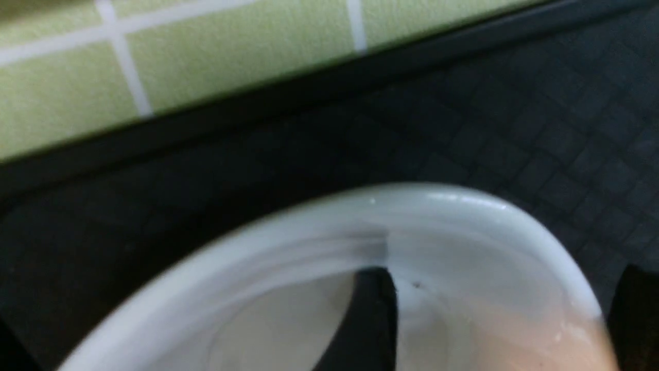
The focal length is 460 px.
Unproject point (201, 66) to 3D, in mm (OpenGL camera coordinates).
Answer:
(-26, 25, -93)

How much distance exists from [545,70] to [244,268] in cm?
7.9

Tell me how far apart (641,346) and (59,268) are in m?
0.136

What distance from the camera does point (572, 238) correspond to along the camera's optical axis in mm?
123

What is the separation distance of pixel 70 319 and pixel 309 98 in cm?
7.8

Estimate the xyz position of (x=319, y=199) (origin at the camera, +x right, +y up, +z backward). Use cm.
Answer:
(-0.3, -0.2, -10.3)

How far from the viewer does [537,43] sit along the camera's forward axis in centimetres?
9.9

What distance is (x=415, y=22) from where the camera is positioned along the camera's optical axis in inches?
3.75

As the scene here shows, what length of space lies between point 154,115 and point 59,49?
0.066ft

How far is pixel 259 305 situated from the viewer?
11.3 cm

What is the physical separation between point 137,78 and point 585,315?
115mm

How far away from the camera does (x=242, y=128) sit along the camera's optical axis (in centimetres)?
9.8

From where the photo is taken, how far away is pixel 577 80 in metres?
0.104

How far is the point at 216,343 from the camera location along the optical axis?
0.116 meters

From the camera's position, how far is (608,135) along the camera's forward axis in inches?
4.39

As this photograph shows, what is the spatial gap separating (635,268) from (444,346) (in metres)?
0.053

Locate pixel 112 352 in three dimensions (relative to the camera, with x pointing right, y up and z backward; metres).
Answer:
(-0.044, -0.033, -0.095)

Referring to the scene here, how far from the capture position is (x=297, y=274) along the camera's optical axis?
4.31 inches
